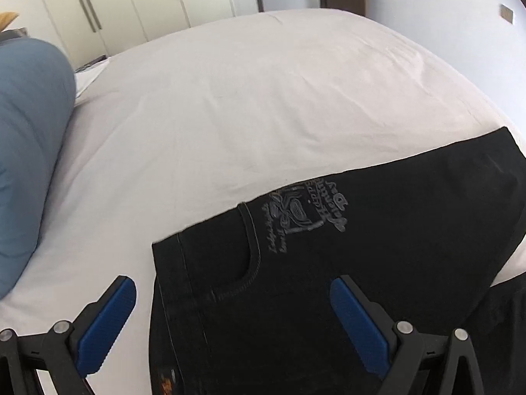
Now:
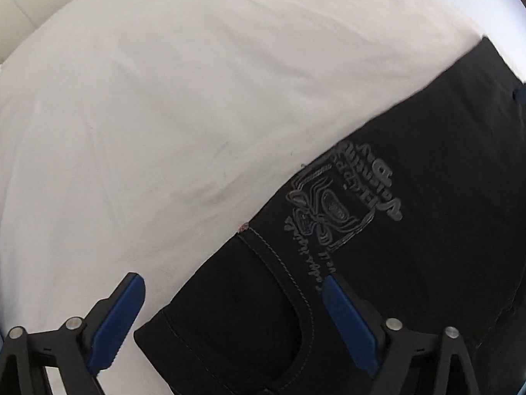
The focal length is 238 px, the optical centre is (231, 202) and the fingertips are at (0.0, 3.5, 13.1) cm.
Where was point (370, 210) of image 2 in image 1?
[322, 219]
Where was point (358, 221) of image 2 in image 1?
[311, 223]
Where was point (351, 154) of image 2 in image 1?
[320, 185]
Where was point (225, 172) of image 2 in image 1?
[246, 179]
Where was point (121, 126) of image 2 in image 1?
[195, 139]
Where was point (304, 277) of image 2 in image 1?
[263, 238]
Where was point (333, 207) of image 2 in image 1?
[297, 209]
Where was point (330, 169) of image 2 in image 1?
[303, 189]
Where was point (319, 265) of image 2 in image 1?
[275, 236]
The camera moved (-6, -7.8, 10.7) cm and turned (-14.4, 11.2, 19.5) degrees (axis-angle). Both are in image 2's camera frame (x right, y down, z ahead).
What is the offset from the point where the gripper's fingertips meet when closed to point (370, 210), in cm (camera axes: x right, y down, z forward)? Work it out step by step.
In image 1: (322, 219)
Lens distortion: too large to triangulate
Depth ≈ 14.3 cm
Right of the camera ≈ 9.5 cm
Down from the camera ≈ 0.5 cm
From the fingertips = (right, down, depth) − fingertips = (9.5, 0.5, 14.3) − (0.0, 3.5, 13.1) = (9.5, -3.0, 1.2) cm
If I closed now, would that point be between the fingertips? no
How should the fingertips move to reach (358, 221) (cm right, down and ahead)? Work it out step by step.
In image 1: (311, 223)
Lens distortion: too large to triangulate
Depth ≈ 14.3 cm
Right of the camera ≈ 8.6 cm
Down from the camera ≈ 1.2 cm
From the fingertips = (right, down, depth) − fingertips = (8.6, 1.2, 14.3) − (0.0, 3.5, 13.1) = (8.6, -2.3, 1.2) cm
If I closed now, would that point be between the fingertips? no
